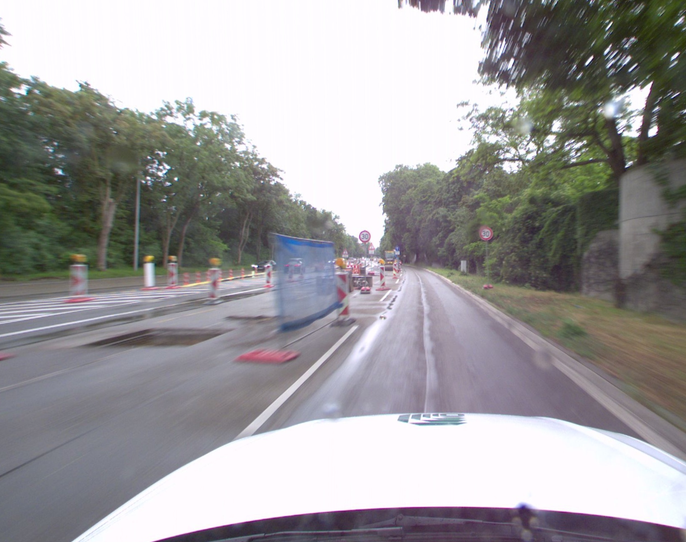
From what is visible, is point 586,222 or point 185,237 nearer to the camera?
point 586,222

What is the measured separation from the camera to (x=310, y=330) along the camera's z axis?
843cm

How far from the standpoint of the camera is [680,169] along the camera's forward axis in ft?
29.9

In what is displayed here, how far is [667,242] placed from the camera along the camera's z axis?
30.9 ft

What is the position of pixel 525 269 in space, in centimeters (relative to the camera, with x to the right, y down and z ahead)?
(961, -8, 2006)

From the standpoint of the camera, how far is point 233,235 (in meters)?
64.3

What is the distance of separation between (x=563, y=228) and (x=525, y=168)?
14.4 ft

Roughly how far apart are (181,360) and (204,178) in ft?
125

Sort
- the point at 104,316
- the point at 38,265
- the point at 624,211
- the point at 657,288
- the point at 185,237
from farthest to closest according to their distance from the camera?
the point at 185,237 → the point at 38,265 → the point at 104,316 → the point at 624,211 → the point at 657,288

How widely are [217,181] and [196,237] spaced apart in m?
7.86

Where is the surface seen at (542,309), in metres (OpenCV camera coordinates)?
(5.14, 0.99, 9.76)

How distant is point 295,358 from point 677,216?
10145 mm

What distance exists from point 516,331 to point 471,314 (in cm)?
321

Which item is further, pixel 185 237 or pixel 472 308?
pixel 185 237

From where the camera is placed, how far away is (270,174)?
57936 millimetres

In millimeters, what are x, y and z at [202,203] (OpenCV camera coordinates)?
(-14173, -7107, 47067)

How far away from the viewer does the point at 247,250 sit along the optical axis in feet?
241

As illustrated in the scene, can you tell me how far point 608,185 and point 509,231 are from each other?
6983 millimetres

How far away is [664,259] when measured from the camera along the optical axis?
9.55 meters

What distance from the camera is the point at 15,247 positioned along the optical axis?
92.7 feet

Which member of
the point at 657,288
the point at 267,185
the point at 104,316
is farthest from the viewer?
the point at 267,185

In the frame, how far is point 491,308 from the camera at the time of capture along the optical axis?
11.0 m

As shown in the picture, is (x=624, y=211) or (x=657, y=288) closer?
(x=657, y=288)
